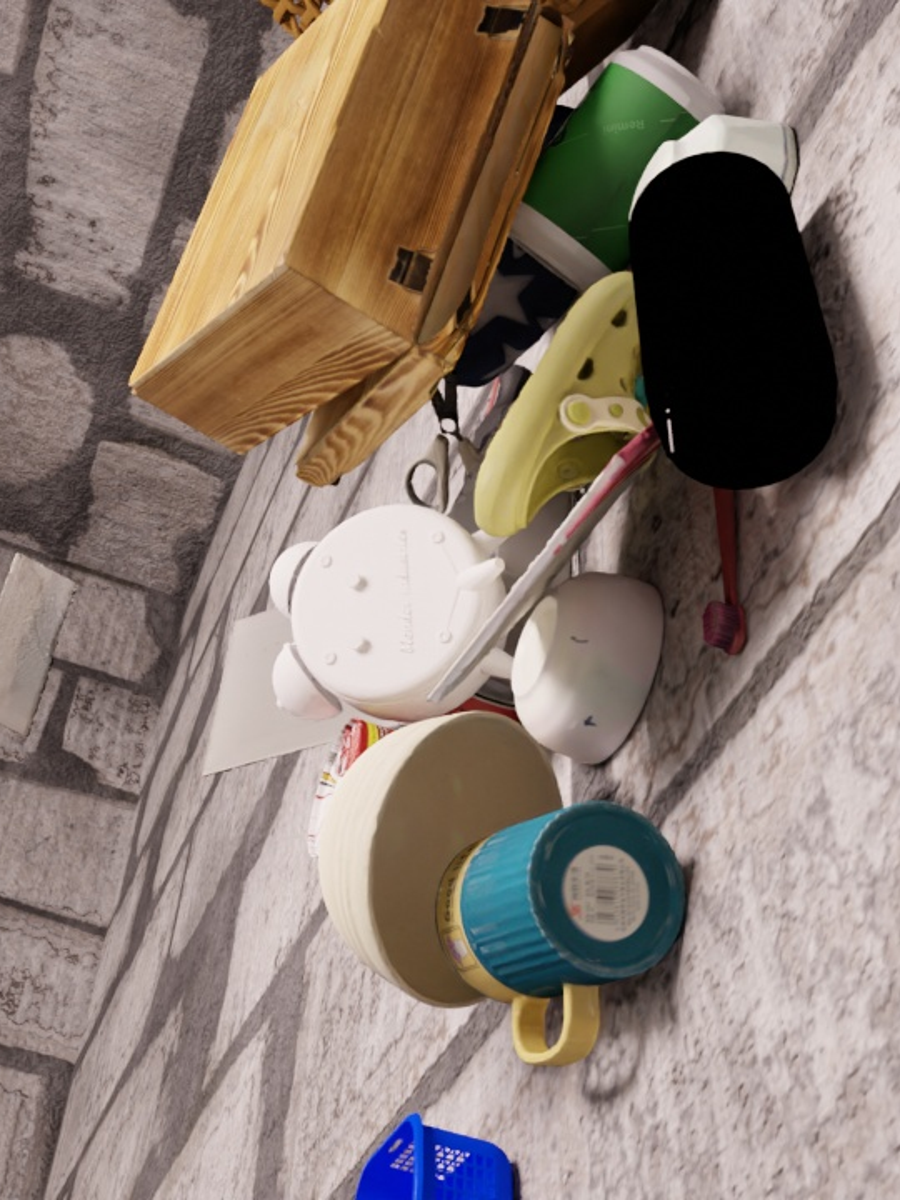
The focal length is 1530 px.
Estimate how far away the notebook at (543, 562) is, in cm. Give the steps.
Edges: (654, 428), (442, 700)
Actual size parallel to the image plane: about 17.7 cm
Size in the image = sqrt((654 - 442)^2 + (700 - 428)^2) = 345 px
Depth = focal length * actual size / size in the image = 1530 * 17.7 / 345 = 78.5 cm
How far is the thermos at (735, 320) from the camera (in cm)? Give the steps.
Edges: (694, 156), (762, 487)
Actual size parallel to the image plane: about 16.2 cm
Size in the image = sqrt((762 - 694)^2 + (487 - 156)^2) = 338 px
Depth = focal length * actual size / size in the image = 1530 * 16.2 / 338 = 73.3 cm
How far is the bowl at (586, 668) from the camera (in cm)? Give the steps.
Edges: (586, 572), (586, 765)
Actual size parallel to the image plane: about 10.6 cm
Size in the image = 765 - 572 = 193 px
Depth = focal length * actual size / size in the image = 1530 * 10.6 / 193 = 84.0 cm
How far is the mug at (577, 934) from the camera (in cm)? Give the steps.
Edges: (467, 984), (667, 841)
Actual size parallel to the image plane: about 11.4 cm
Size in the image = sqrt((667 - 467)^2 + (984 - 841)^2) = 246 px
Depth = focal length * actual size / size in the image = 1530 * 11.4 / 246 = 70.9 cm
